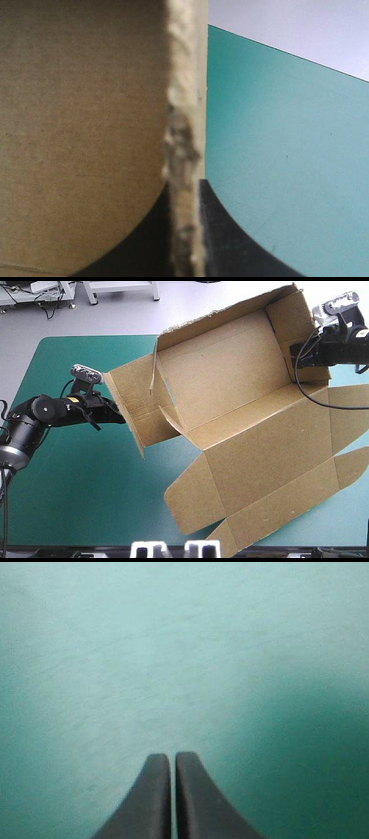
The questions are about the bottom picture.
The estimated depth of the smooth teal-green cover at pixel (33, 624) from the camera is 30.3 centimeters.
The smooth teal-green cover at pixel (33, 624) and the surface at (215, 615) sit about 14.6 centimeters from each other.
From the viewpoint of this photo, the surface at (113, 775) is 27.6 centimeters away.
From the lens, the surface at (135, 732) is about 28.9 centimeters away.
